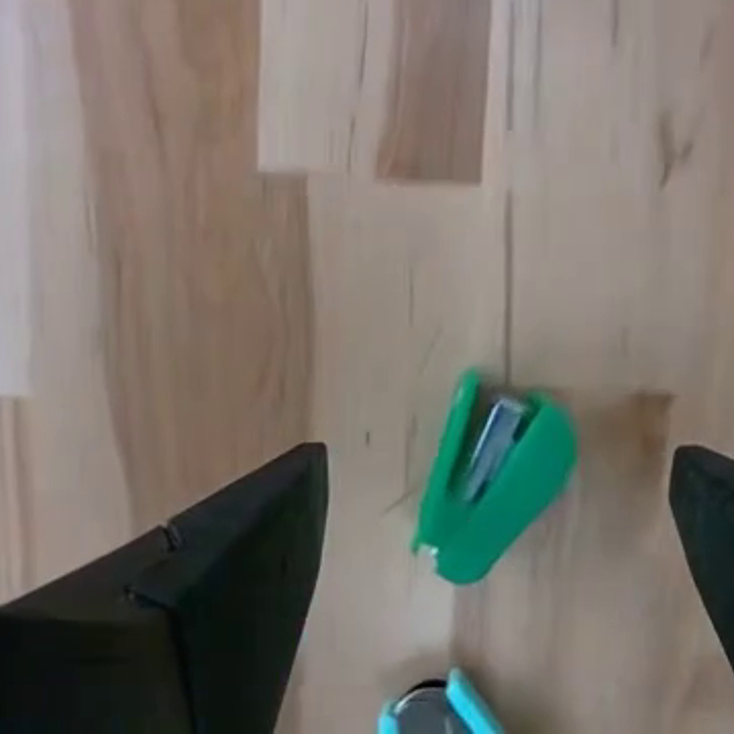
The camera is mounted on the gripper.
> find the forward offset of the teal staple remover at 508,447 from the fingertips along the approach axis
Give it in inches. Number only.
1.2
